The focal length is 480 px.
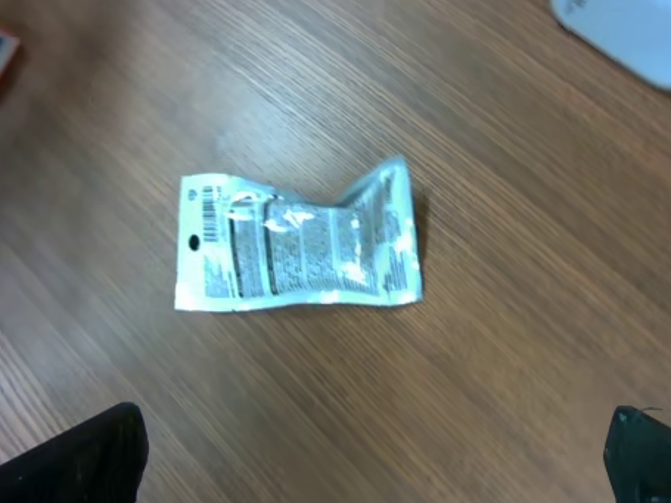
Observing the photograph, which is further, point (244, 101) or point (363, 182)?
point (244, 101)

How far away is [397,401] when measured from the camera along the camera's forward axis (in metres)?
0.253

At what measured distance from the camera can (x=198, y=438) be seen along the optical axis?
0.278m

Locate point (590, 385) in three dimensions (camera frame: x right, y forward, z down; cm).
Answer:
(12.9, 23.0, 6.8)

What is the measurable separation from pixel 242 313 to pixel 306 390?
5.7 centimetres

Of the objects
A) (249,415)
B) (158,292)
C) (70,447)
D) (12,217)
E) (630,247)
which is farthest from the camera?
(12,217)

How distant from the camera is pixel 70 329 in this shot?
309 millimetres

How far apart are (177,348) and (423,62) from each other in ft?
0.728

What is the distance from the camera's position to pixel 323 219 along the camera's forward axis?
25.4 centimetres

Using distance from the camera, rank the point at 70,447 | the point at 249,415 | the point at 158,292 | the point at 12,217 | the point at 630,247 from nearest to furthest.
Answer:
the point at 70,447 → the point at 630,247 → the point at 249,415 → the point at 158,292 → the point at 12,217

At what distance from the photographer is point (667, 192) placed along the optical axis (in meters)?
0.234

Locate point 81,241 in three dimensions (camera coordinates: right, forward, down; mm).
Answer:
(-160, 316, -7)

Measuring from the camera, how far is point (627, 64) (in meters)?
0.244

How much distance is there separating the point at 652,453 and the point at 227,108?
28.7cm

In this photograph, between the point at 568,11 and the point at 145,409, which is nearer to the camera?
the point at 568,11

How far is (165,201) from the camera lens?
1.003 ft

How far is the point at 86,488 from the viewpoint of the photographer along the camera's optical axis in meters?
0.080

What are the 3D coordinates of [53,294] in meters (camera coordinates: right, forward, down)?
(-0.176, 0.315, 0.027)

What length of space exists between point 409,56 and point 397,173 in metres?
0.081

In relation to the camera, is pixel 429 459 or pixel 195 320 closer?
pixel 429 459

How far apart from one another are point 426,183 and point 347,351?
104mm

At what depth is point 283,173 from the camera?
0.948 feet

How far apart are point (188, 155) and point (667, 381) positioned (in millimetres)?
296
